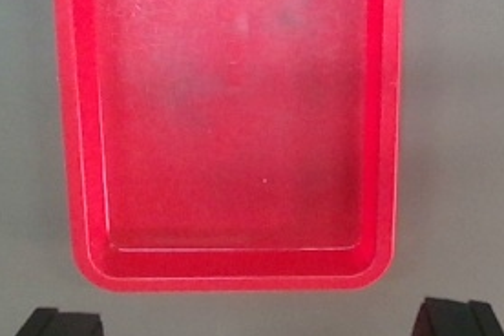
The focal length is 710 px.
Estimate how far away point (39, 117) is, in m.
0.581
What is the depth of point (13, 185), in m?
0.593
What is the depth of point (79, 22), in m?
0.547
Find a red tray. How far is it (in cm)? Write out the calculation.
Pixel: (227, 8)
Edges: (61, 83), (397, 83)
Size in the image = 397 − 61 = 336 px
Physical size ≈ 26.1 cm
Depth = focal length × physical size / size in the image = 710 × 26.1 / 336 = 55.2 cm
